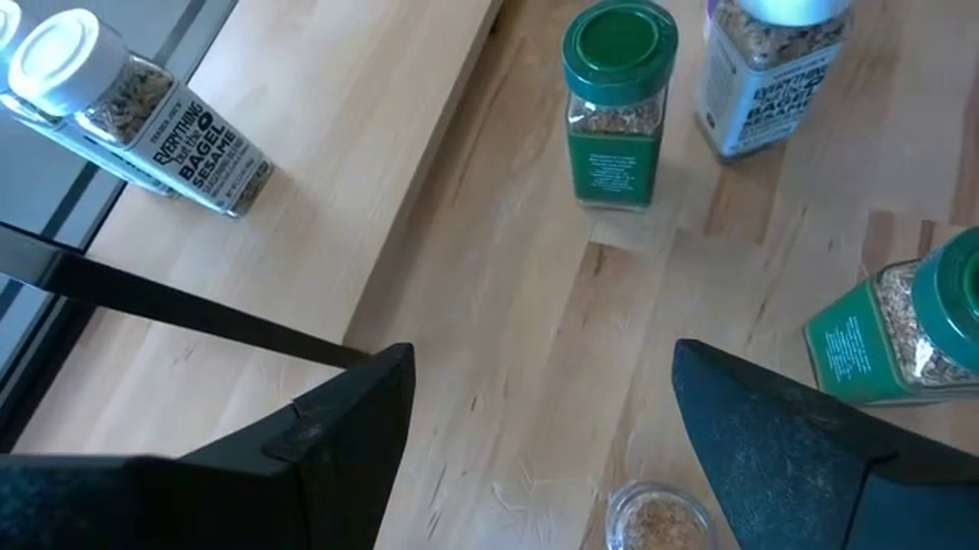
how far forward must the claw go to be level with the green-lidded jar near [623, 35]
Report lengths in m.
0.114
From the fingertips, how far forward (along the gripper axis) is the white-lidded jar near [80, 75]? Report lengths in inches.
4.4
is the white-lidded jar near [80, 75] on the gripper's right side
No.
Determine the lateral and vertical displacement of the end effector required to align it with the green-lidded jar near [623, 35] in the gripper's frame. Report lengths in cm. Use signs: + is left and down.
[-4.0, -7.9]
